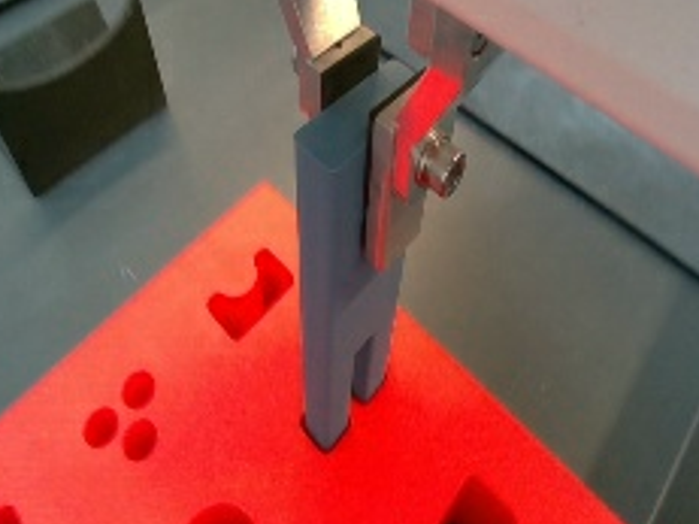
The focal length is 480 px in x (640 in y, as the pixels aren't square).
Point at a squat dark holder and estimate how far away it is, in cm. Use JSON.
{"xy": [59, 95], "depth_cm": 33.8}
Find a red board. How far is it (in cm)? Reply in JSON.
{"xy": [95, 516], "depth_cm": 19.6}
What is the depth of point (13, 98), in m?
0.32
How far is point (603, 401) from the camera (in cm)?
26.7
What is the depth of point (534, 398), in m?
0.27
